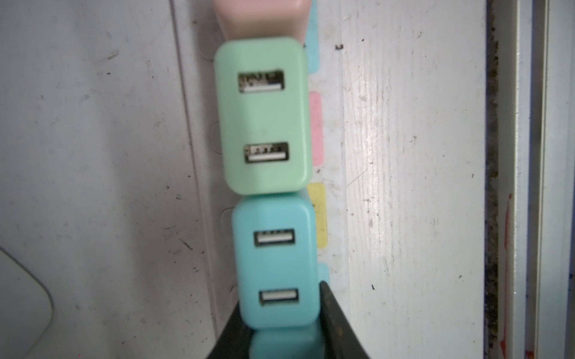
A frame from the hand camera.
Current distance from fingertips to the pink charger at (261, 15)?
It's 9.9 centimeters.
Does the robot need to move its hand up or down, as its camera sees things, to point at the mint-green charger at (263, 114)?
Looks like up.
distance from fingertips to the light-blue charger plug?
Distance is 2.8 centimeters.
